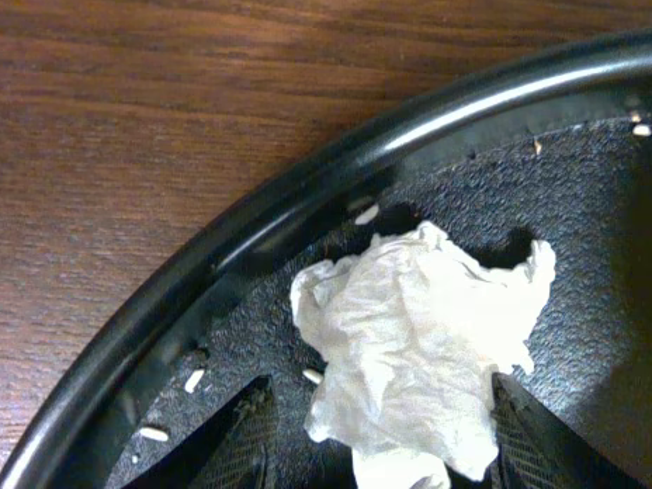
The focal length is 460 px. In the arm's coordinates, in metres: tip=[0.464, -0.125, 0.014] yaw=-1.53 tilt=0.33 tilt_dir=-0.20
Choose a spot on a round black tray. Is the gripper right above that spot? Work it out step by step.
Round black tray: at (287, 207)
Spot straight below the gripper: (381, 398)
Gap right in the picture ≈ -0.019 m
Gap up in the picture ≈ 0.040 m
Picture right, in the arm's axes = (cos(yaw), sin(yaw)) = (cos(-1.53), sin(-1.53)) = (0.041, -0.999)
Picture up, in the arm's axes = (-sin(yaw), cos(yaw)) = (0.999, 0.041)
Move = gap right × picture right + gap up × picture up = -0.019 × (0.041, -0.999) + 0.040 × (0.999, 0.041) = (0.039, 0.021) m
Target = tip + move = (0.464, -0.125) + (0.039, 0.021) = (0.503, -0.104) m
Length of the move = √(0.039² + 0.021²) = 0.044 m
Lined up (within 0.02 m)? 0.044 ≥ 0.02, so no
